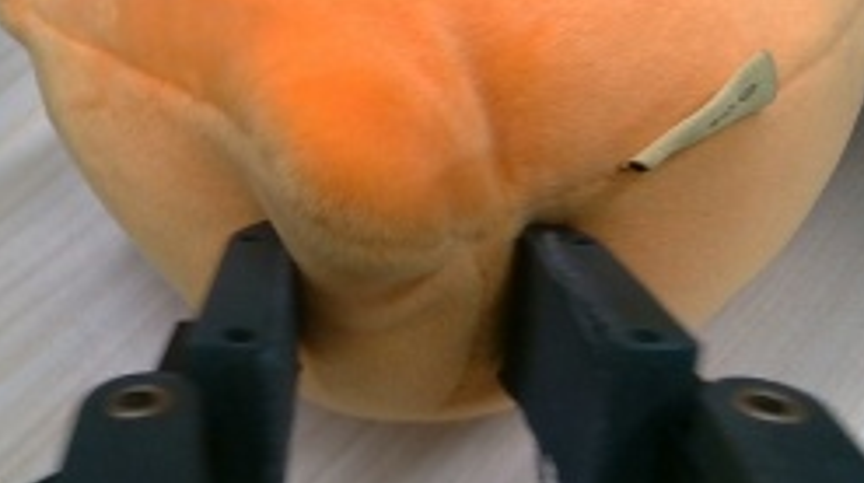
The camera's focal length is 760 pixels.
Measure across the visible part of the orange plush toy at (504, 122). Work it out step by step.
Physical size ~ 11.5 cm
Edge pixels: (54, 122), (851, 122)
Apparent size = 851 - 54 = 797 px
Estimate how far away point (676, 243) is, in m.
0.100
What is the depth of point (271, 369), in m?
0.073
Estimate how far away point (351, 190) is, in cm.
8.3
